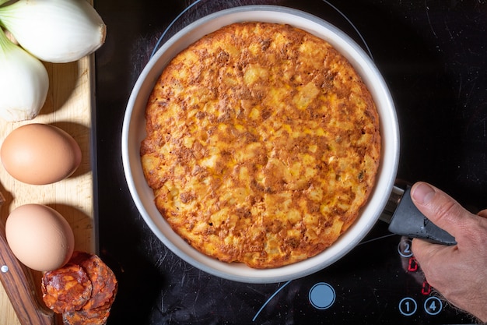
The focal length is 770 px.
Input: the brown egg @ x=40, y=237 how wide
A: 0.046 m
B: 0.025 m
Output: A
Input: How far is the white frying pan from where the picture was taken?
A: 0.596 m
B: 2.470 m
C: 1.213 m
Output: A
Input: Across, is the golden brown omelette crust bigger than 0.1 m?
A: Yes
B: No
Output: A
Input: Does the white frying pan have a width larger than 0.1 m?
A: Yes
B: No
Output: A
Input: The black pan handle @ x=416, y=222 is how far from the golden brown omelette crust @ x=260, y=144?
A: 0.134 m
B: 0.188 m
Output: A
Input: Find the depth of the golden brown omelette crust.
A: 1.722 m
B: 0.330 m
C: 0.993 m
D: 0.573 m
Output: D
